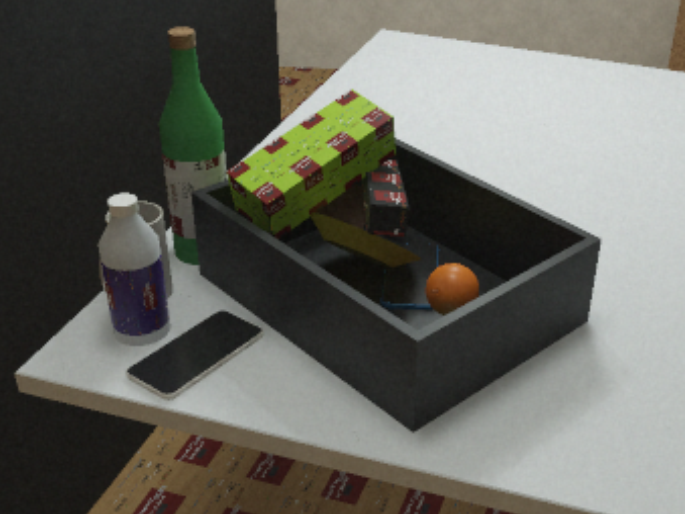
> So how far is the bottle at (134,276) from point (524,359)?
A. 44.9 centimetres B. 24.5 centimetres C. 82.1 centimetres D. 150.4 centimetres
A
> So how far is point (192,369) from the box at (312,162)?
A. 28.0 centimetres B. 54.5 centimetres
A
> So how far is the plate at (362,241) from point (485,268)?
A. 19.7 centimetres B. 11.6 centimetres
A
